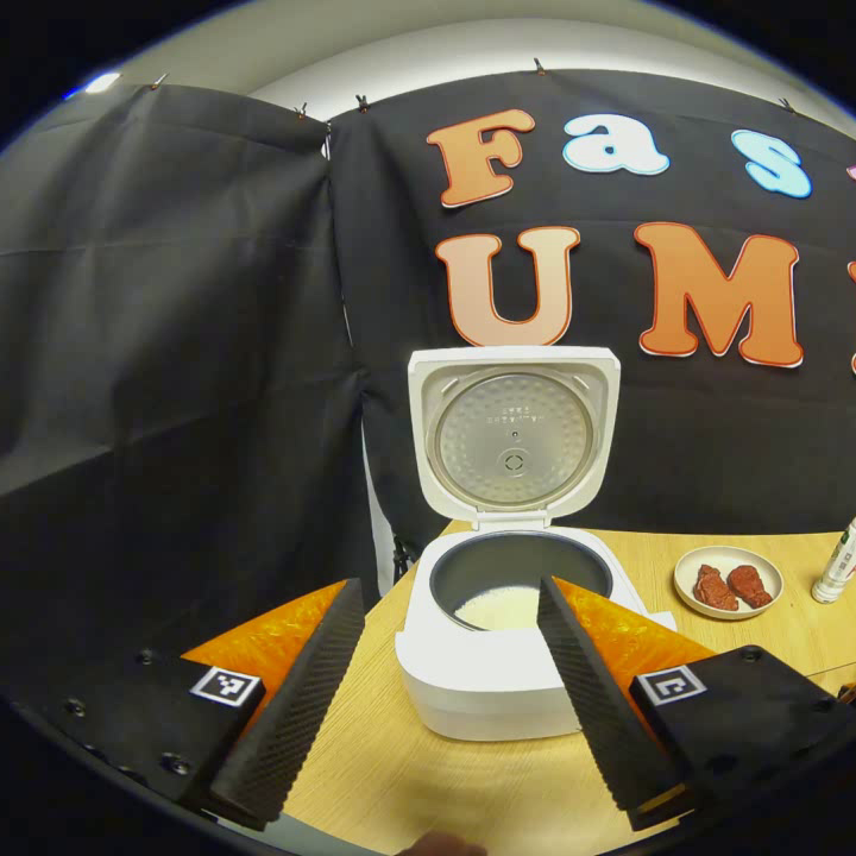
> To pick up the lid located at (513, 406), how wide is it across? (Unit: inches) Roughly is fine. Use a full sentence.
The width across the lid located at (513, 406) works out to 9 in.
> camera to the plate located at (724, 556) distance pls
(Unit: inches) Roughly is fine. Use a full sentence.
The distance between the lens and the plate located at (724, 556) is 20 in.
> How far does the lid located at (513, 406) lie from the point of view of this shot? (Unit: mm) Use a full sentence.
Along the camera's viewing axis, the lid located at (513, 406) is 419 mm out.
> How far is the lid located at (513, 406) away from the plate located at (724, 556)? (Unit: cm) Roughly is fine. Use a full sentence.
The distance of the lid located at (513, 406) from the plate located at (724, 556) is about 51 cm.
